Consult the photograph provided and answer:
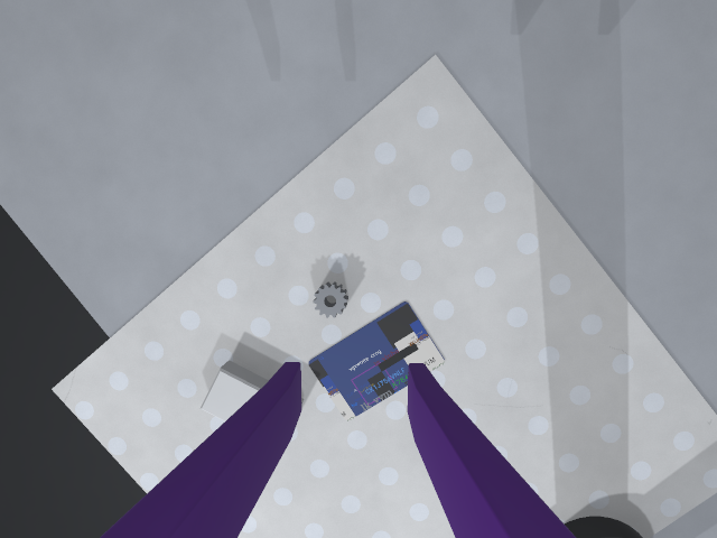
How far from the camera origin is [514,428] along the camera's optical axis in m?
0.24

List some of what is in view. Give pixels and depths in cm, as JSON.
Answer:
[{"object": "gear", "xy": [326, 304], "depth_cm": 22.7}, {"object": "card", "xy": [374, 361], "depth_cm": 23.9}]

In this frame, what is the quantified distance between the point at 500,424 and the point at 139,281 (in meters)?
0.28

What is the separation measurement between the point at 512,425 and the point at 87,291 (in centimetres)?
32.8

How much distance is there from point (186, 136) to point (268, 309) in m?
0.14

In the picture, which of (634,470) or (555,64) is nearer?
(555,64)

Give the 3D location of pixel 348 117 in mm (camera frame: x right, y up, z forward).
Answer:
(-7, 104, 226)

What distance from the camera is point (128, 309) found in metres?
0.24

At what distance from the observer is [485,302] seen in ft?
0.77

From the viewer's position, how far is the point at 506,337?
0.23 meters

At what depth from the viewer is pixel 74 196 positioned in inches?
9.35

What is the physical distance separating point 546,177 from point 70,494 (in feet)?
4.81

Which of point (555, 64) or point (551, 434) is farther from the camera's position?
point (551, 434)

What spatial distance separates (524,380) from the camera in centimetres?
23.8

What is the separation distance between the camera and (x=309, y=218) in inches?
9.12

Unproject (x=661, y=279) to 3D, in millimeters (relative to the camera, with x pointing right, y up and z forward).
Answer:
(212, -7, 230)

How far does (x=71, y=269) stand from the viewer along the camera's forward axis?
24.3 cm
